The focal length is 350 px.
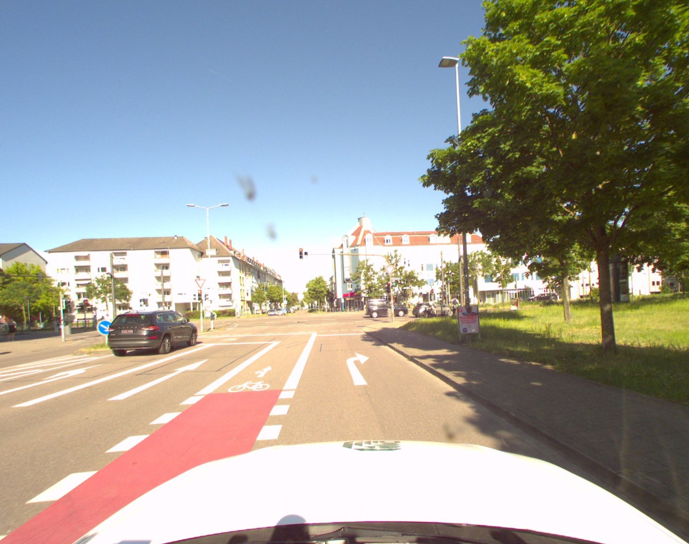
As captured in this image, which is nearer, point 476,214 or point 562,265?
point 476,214

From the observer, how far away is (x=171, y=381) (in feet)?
26.3

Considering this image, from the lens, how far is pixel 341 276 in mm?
78499

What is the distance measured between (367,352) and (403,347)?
1203 mm

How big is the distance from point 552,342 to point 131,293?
2767 inches

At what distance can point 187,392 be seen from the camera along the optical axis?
6762 mm

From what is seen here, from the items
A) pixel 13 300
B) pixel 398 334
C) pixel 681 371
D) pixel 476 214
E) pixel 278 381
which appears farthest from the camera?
pixel 13 300

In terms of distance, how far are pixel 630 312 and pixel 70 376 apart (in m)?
22.8

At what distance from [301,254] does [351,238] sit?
164ft

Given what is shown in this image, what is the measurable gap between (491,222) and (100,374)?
34.9 feet

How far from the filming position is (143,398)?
21.1ft

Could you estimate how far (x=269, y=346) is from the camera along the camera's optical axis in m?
14.8

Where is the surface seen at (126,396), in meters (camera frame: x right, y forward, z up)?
(-4.07, 6.68, -2.33)

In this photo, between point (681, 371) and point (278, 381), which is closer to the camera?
point (681, 371)

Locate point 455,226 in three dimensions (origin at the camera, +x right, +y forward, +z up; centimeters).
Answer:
(273, 852, 107)

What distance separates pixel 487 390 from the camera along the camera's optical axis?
5.32 metres

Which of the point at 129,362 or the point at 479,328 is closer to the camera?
the point at 129,362

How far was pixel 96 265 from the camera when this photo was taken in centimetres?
7528

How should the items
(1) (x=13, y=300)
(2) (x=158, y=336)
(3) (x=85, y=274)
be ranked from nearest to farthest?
1. (2) (x=158, y=336)
2. (1) (x=13, y=300)
3. (3) (x=85, y=274)

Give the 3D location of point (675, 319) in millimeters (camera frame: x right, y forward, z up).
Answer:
(13912, 13763, -1956)

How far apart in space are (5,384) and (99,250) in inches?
3103

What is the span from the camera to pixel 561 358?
278 inches

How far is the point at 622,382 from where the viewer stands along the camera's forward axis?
4.93 m
